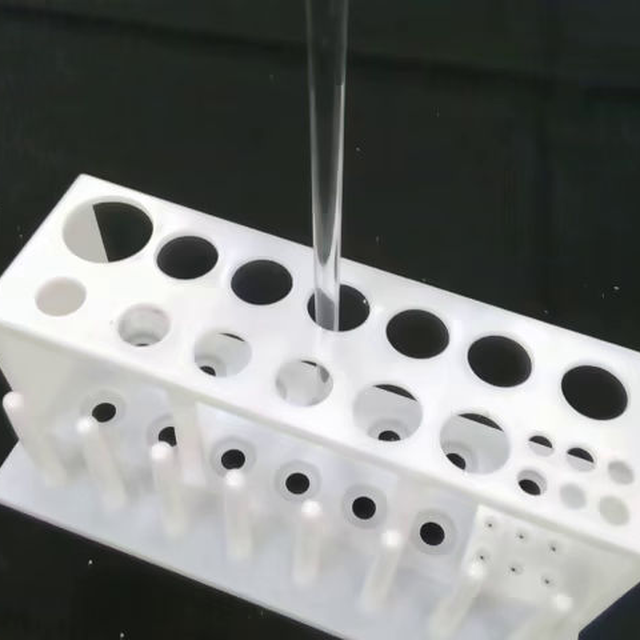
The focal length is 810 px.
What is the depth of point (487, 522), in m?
0.310
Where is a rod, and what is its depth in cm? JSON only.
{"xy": [328, 148], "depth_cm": 19.3}
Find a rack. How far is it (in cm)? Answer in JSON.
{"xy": [336, 402], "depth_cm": 25.6}
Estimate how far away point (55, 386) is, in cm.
33.4
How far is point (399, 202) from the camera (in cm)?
42.3
